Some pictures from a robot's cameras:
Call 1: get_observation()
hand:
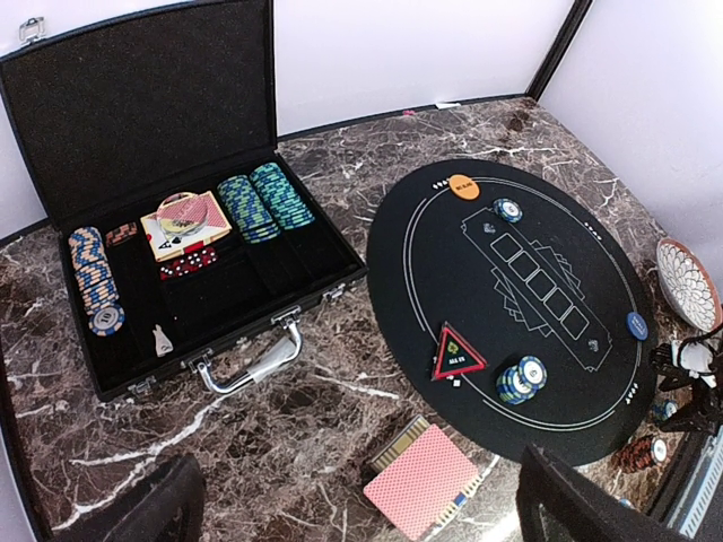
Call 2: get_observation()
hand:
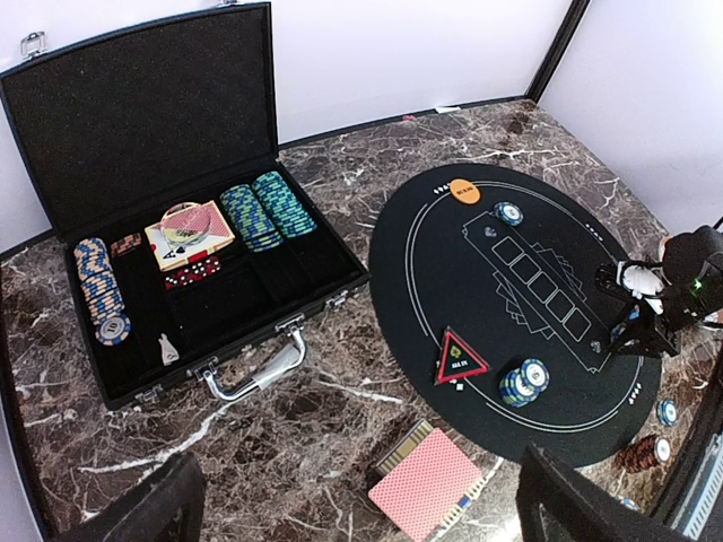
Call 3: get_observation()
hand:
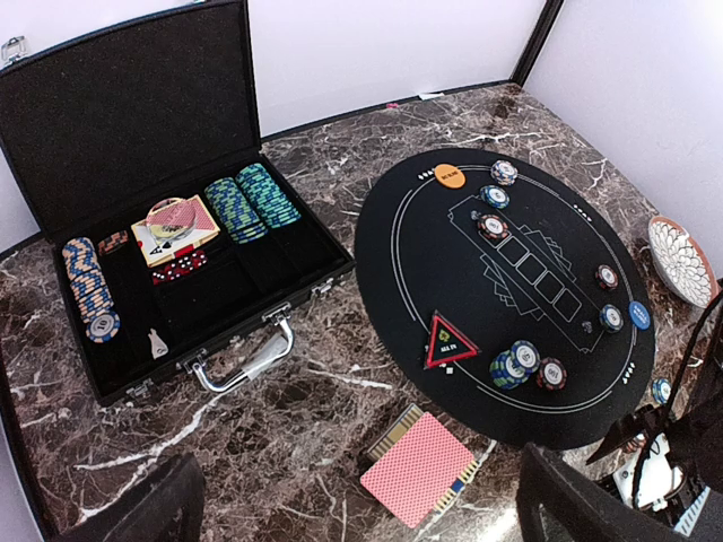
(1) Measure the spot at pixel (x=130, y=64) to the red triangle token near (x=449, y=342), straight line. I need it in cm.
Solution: 44.9 centimetres
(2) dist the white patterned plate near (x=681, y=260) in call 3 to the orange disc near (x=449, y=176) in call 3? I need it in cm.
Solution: 51.7 centimetres
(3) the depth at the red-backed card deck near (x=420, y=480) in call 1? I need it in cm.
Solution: 29.5 centimetres
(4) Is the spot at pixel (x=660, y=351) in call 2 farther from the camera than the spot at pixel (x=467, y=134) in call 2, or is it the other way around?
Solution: the spot at pixel (x=467, y=134) in call 2
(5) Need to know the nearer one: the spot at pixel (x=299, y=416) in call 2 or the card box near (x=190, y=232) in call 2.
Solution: the spot at pixel (x=299, y=416) in call 2
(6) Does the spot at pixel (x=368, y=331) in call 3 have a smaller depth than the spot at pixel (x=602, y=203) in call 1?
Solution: yep
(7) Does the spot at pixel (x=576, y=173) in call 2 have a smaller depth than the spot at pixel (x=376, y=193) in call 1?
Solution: nope
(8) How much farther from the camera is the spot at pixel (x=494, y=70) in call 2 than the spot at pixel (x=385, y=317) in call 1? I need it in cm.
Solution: 31.7 centimetres
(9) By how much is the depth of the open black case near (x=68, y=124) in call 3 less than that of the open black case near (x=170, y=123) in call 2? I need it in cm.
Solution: 7.1 centimetres
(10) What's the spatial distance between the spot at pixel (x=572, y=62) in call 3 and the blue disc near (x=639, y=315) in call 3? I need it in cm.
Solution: 64.8 centimetres
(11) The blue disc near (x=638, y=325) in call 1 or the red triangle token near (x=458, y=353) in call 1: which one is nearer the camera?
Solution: the red triangle token
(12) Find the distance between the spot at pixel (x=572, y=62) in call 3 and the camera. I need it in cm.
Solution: 74.7 centimetres
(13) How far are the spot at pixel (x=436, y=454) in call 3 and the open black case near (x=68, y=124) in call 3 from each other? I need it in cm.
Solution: 47.9 centimetres
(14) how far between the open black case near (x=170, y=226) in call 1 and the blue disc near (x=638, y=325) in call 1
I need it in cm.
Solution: 65.6 centimetres
